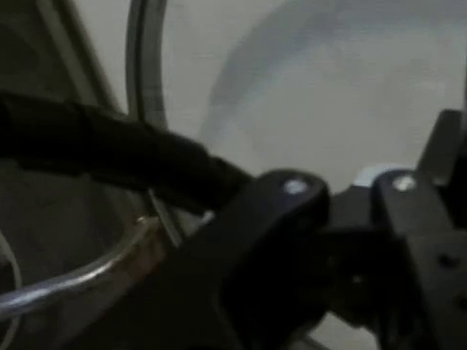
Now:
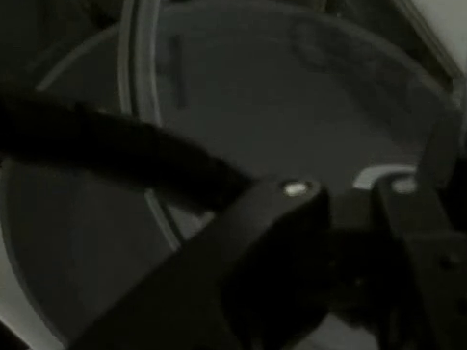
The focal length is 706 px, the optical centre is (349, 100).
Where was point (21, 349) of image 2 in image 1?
out of view
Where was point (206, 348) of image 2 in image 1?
on the gripper
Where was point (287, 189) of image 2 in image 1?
on the gripper
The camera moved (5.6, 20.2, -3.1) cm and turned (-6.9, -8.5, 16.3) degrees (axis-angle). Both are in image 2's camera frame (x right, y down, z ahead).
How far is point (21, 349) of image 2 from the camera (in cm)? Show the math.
Match in image 1: out of view, so can't triangulate
Depth ≈ 62.8 cm
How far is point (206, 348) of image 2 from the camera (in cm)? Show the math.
Match in image 1: it moves with the camera, so can't triangulate
Depth ≈ 8.7 cm
